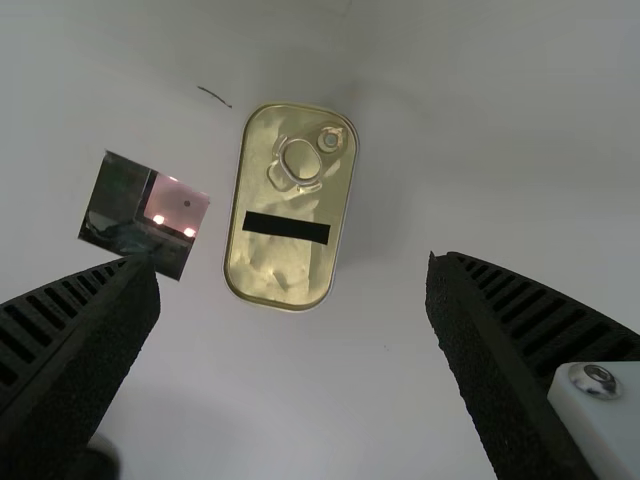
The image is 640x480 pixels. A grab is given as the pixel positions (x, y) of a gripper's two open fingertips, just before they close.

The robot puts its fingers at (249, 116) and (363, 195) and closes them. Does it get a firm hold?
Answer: Yes

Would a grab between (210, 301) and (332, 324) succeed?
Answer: No

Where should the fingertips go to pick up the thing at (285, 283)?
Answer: [[224, 194], [362, 217]]

